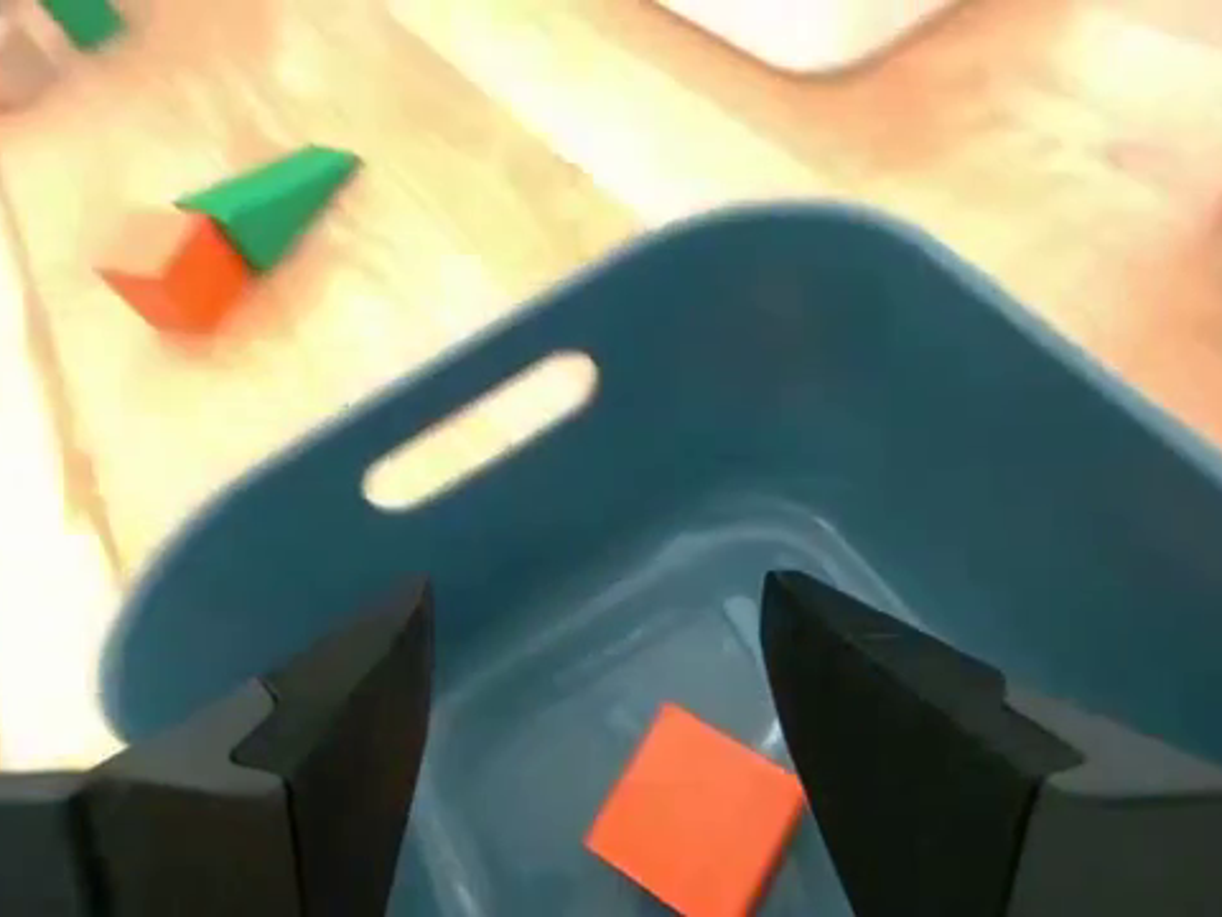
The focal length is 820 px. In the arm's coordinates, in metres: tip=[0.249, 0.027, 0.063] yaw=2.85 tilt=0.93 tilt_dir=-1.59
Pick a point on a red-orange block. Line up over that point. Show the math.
Red-orange block: at (701, 813)
Where the gripper would land: (670, 700)
Gap right in the image: about 0.003 m
Gap up in the image: about -0.020 m
Image right, in the arm's axes = (cos(yaw), sin(yaw)) = (cos(2.85), sin(2.85)) = (-0.958, 0.287)
Image up, in the arm's axes = (-sin(yaw), cos(yaw)) = (-0.287, -0.958)
Move = gap right * image right + gap up * image up = 0.003 * (-0.958, 0.287) + (-0.020) * (-0.287, -0.958) = (0.003, 0.020) m
Target = tip + move = (0.249, 0.027) + (0.003, 0.020) = (0.252, 0.047) m
Length of the move = sqrt(0.003^2 + 0.020^2) = 0.02022 m
Already lined up (within 0.02 m)? 0.02022 >= 0.02, so no
